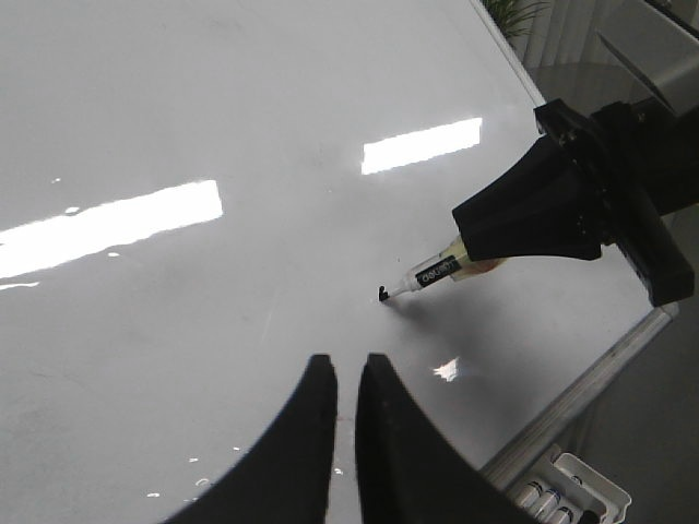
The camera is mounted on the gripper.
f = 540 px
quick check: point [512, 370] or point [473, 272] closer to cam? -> point [473, 272]
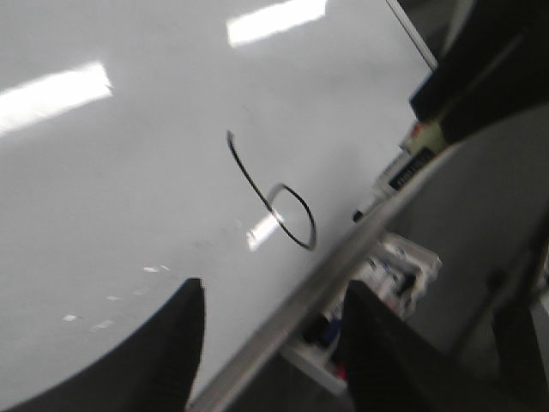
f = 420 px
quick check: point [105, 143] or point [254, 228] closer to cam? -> point [105, 143]
